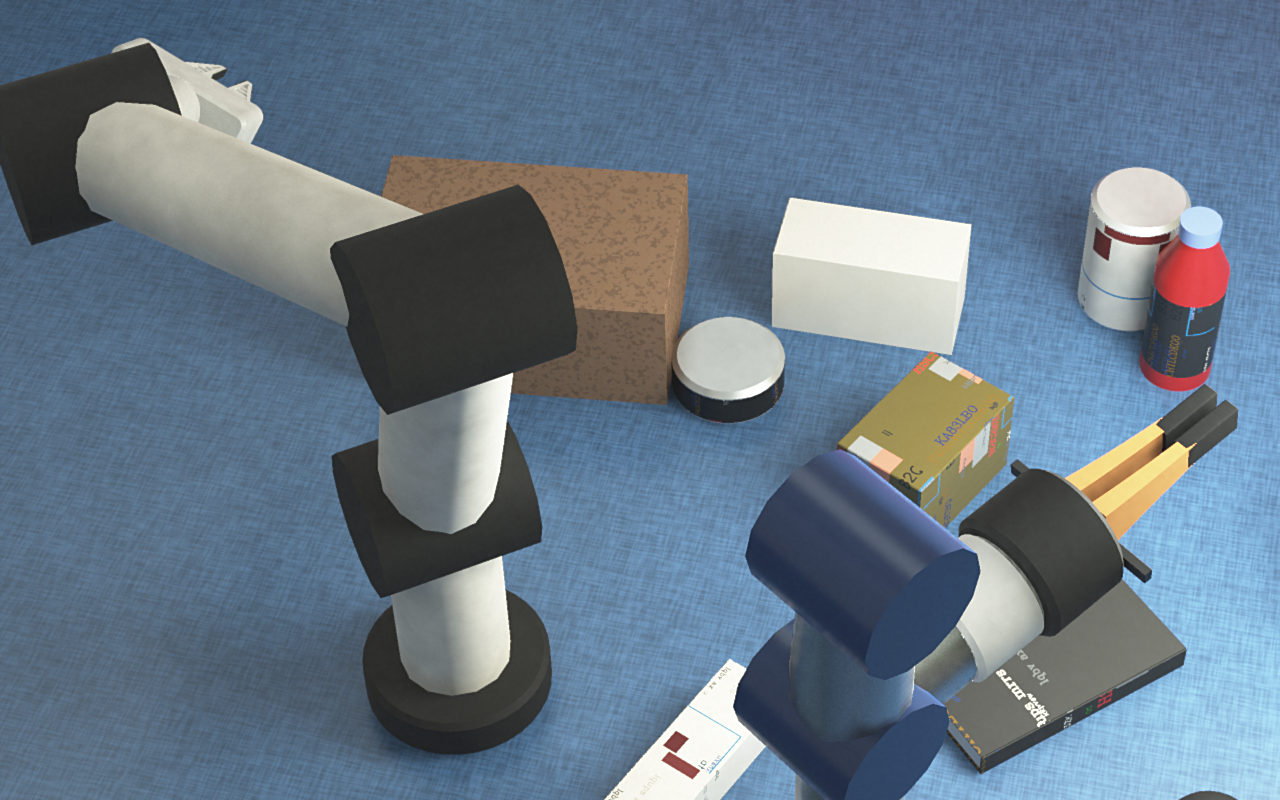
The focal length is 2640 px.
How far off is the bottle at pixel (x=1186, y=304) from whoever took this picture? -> 6.3 ft, roughly.
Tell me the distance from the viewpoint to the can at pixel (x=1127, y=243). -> Looks like 6.4 ft.
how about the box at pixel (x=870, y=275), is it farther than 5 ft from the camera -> yes
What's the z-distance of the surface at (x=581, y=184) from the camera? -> Depth: 6.6 ft.
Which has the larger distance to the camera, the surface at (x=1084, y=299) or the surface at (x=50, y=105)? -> The more distant is the surface at (x=1084, y=299).
